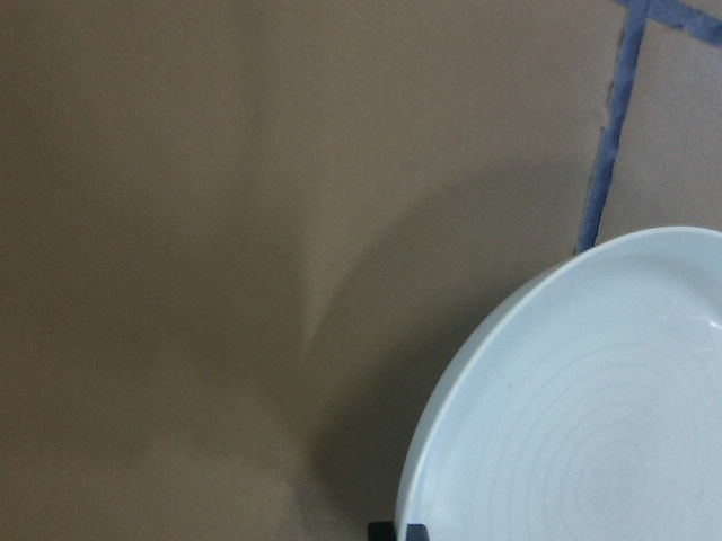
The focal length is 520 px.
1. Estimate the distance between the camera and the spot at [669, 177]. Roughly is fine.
21 centimeters
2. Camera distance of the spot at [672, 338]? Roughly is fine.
19 centimeters
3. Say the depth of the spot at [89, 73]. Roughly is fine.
13 centimeters
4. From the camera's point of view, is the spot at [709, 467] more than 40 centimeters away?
No
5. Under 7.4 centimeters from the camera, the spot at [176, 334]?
No
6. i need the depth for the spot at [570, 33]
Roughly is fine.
18 centimeters
